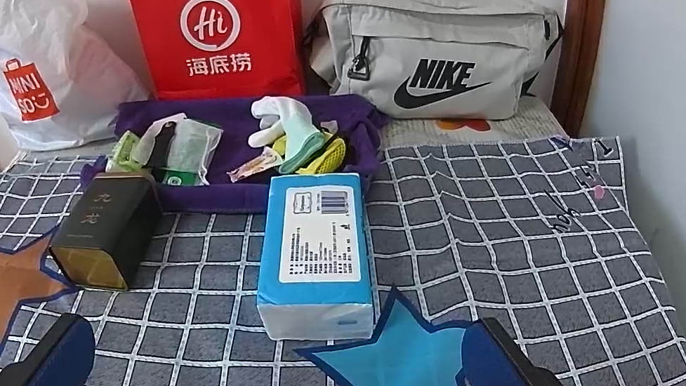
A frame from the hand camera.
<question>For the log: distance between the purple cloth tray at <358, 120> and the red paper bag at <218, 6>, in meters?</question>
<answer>About 0.245 m.</answer>
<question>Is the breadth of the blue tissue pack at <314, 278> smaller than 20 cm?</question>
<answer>Yes.</answer>
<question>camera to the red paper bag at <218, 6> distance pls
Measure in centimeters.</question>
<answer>About 54.7 cm.</answer>
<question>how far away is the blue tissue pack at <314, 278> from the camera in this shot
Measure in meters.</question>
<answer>About 0.334 m.</answer>
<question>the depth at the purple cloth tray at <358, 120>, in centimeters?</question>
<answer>About 54.6 cm.</answer>
